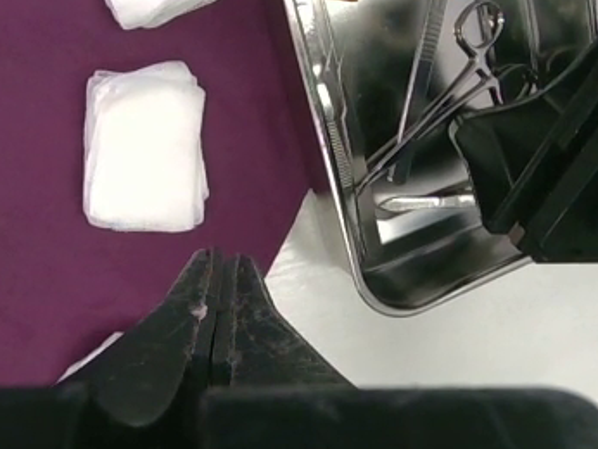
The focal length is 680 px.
Prompt: Work out how far the point at column 464, row 227 is from the camera's viewpoint. [inches] Roughly is fine.
Response: 15

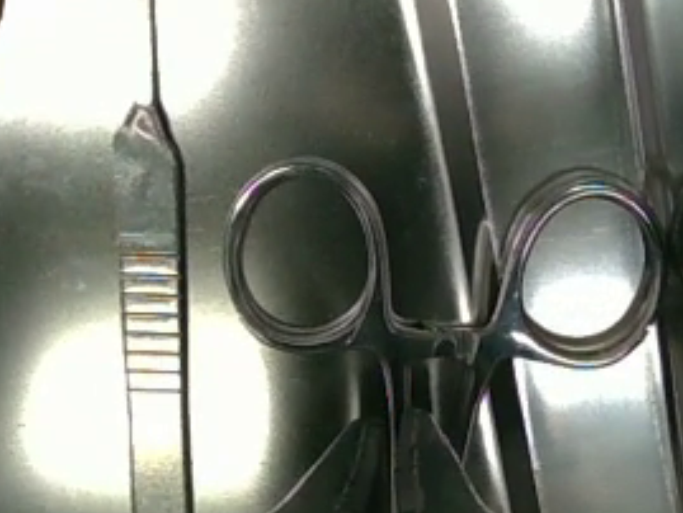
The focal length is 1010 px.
Prompt: Work out how far the point at column 217, row 501 is from the camera's viewpoint. [inches] Roughly is fine.
Response: 6

